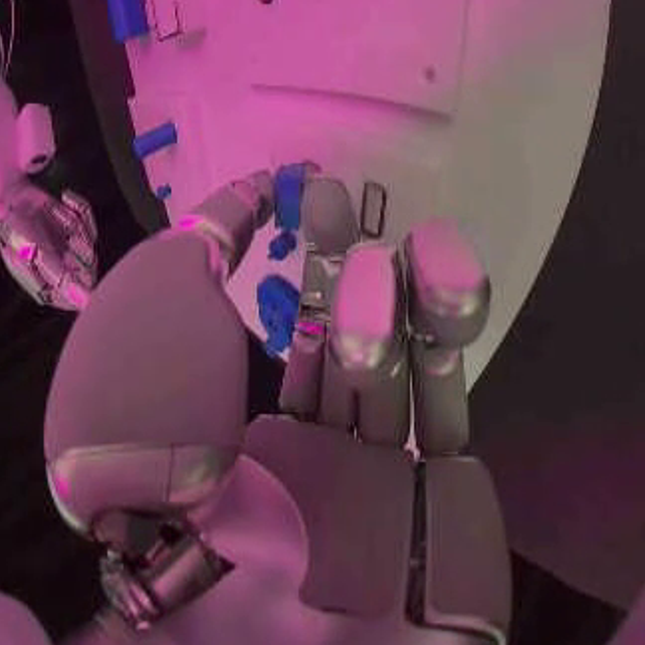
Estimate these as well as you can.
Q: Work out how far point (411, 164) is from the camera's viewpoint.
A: 10.4 centimetres.
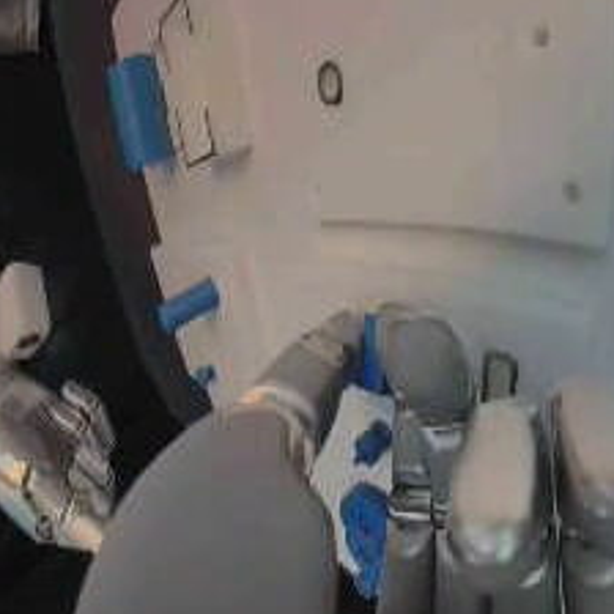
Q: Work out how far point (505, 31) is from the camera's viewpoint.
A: 7.9 centimetres.
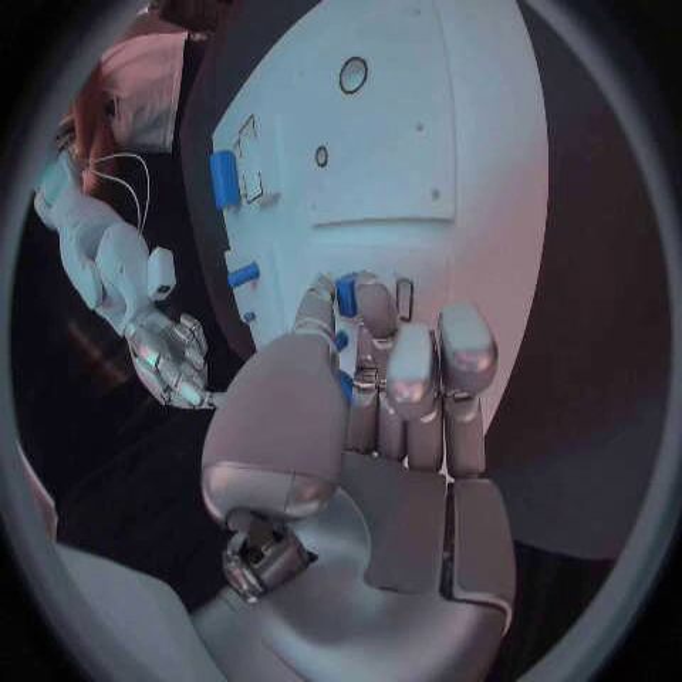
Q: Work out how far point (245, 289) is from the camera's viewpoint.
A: 26.3 centimetres.
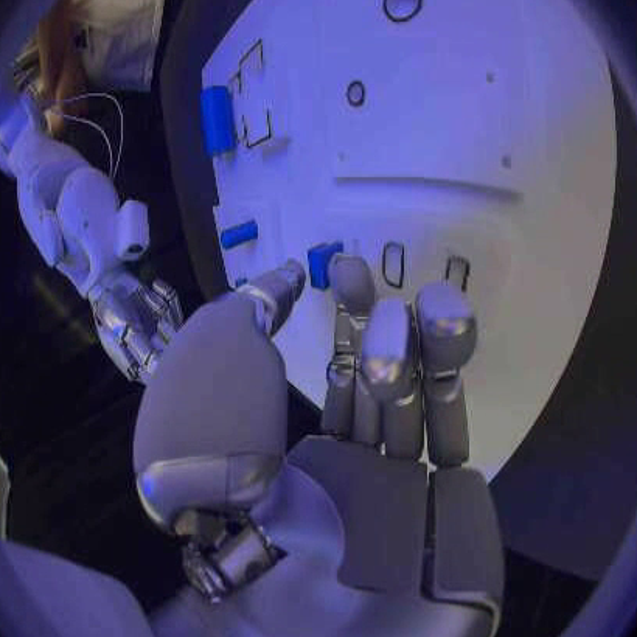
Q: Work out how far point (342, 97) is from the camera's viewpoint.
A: 9.9 centimetres.
